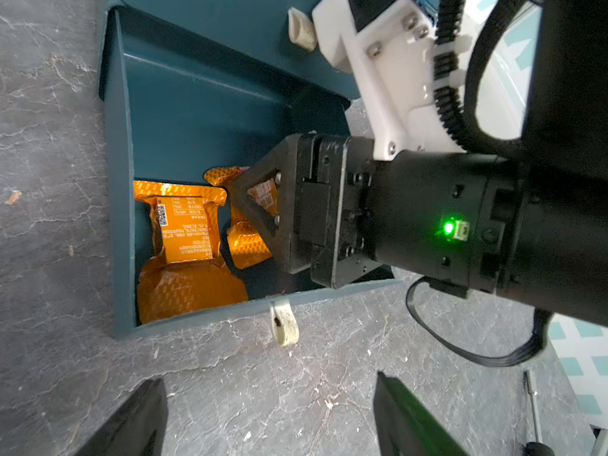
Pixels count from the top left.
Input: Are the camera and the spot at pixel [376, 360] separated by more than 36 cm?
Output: No.
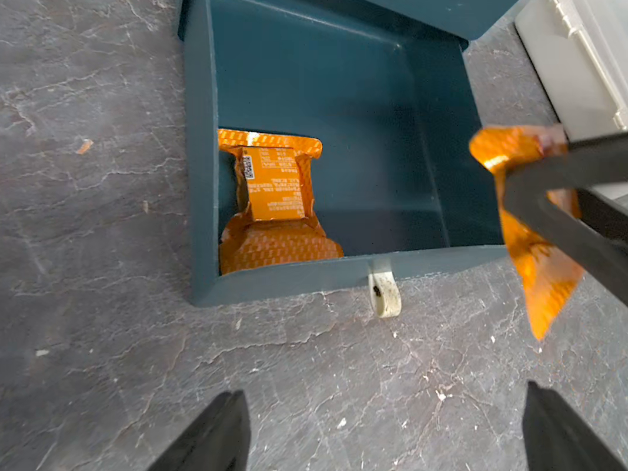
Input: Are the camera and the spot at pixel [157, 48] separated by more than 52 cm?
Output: No.
